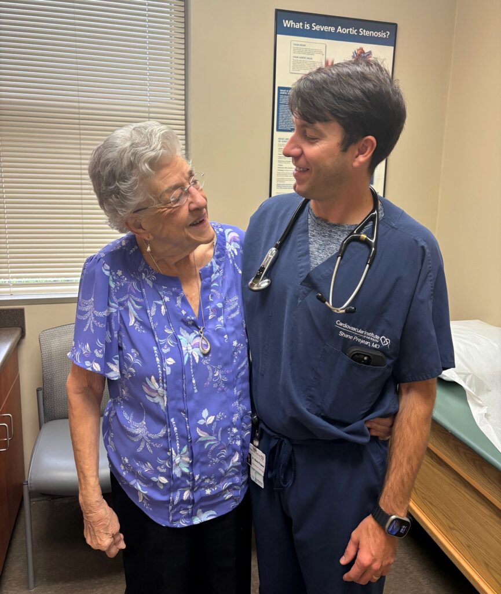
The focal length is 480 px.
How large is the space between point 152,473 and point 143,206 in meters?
0.63

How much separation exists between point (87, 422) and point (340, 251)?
745mm

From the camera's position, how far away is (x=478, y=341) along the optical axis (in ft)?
6.63

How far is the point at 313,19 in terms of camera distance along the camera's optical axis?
243cm

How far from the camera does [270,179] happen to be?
2531 mm

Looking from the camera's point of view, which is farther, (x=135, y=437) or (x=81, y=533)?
(x=81, y=533)

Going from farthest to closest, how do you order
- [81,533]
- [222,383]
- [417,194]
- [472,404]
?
[417,194] → [81,533] → [472,404] → [222,383]

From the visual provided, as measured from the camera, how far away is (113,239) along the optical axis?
250cm

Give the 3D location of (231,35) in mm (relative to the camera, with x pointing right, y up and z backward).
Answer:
(-90, 1276, -2352)

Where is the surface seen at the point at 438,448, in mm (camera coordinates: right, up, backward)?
(722, -583, -1854)

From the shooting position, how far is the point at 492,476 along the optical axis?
1550 mm

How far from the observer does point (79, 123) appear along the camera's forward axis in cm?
234

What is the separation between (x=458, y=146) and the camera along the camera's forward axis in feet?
8.51

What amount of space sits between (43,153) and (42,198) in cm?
21

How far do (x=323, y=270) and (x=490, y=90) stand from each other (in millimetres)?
1860

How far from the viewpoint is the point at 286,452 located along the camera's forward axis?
1.14m

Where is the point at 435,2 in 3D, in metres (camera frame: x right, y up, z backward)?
(0.99, 1.56, -2.56)

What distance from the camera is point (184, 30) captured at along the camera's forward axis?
237 centimetres

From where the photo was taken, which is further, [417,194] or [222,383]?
[417,194]

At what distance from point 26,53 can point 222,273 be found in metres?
1.74

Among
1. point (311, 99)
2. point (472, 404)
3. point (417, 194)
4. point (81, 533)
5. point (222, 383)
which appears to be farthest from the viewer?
point (417, 194)

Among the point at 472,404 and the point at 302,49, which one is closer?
the point at 472,404

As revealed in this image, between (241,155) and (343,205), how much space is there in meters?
1.50
